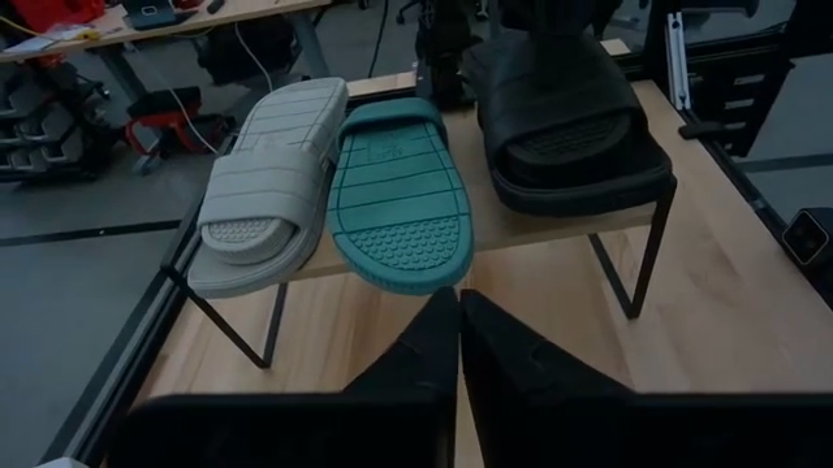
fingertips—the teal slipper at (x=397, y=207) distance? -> About 20.6 cm
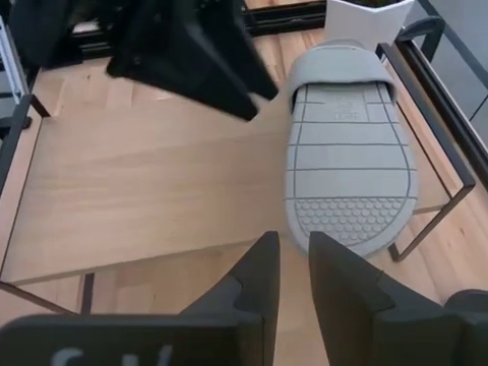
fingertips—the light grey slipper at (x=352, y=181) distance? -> About 14.8 cm
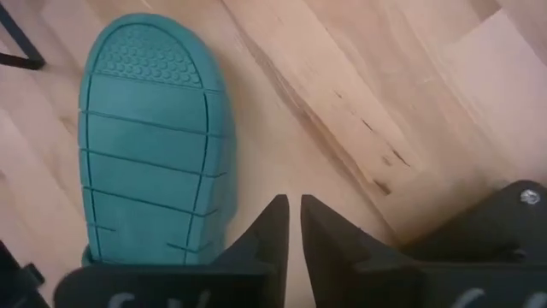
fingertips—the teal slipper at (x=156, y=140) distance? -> About 10.9 cm
